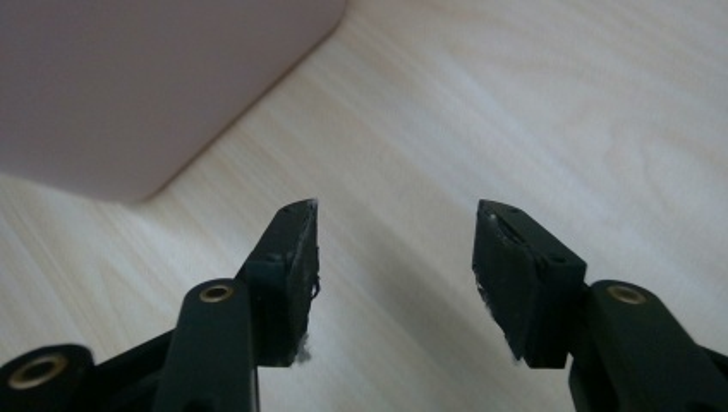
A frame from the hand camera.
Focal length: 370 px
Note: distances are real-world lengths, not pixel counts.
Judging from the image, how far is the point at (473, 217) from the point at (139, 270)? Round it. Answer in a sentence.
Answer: They're about 14 centimeters apart.
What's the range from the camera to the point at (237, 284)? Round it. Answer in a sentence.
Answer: That's 7 centimeters.
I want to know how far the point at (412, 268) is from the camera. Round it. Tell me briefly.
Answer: About 14 centimeters from the camera.
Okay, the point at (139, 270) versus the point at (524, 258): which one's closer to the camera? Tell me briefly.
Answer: Closer: the point at (524, 258)
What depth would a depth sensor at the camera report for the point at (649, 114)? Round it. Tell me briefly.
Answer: 15 centimeters, roughly.
